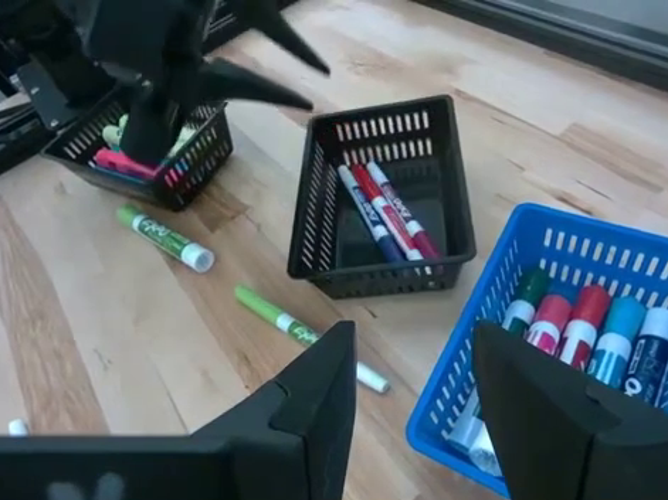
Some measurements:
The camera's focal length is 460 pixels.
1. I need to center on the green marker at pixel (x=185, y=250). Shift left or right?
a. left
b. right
a
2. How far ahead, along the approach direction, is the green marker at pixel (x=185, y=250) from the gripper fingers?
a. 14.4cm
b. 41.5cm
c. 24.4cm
c
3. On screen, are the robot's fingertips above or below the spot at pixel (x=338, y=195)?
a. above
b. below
b
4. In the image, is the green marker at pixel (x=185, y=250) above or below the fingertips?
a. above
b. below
a
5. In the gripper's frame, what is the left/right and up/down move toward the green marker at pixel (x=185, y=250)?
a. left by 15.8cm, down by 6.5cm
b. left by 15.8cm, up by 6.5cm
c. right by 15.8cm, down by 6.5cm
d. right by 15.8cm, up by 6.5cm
a
